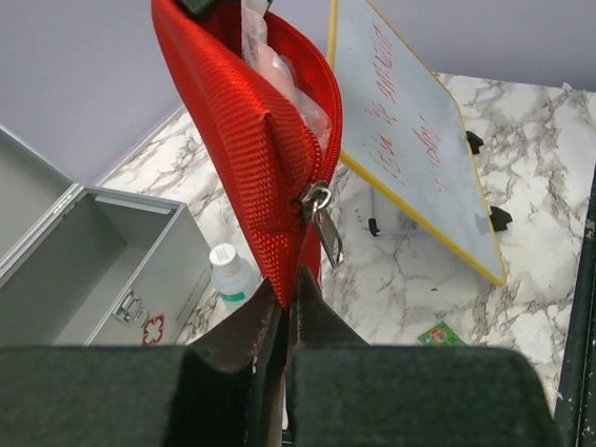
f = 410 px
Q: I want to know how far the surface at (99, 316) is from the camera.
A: 0.531 m
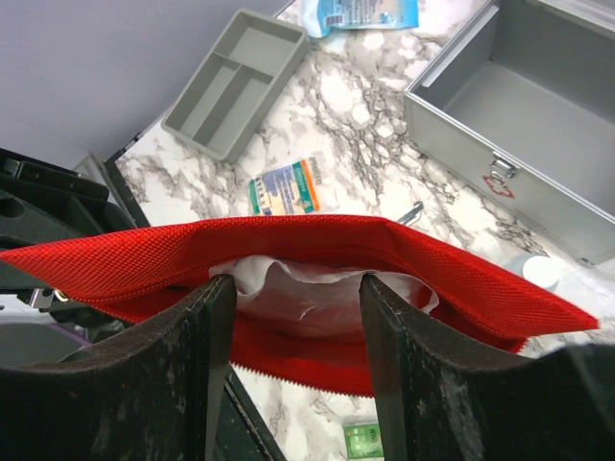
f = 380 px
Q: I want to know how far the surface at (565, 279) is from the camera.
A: 0.407 m
